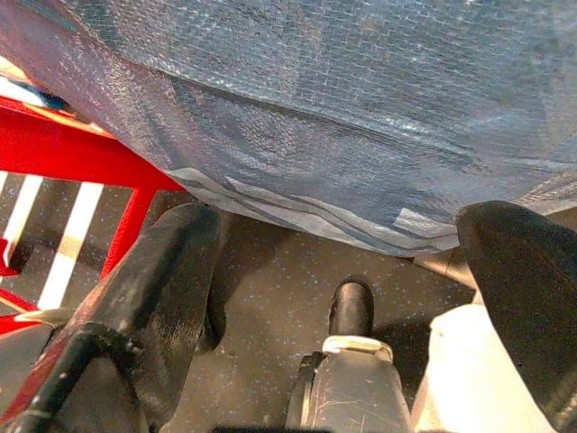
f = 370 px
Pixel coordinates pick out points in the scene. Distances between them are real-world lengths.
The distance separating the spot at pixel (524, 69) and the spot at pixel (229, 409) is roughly 0.719 metres.
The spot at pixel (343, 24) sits 0.114 metres from the camera.
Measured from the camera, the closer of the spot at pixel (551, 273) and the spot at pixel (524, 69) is the spot at pixel (551, 273).
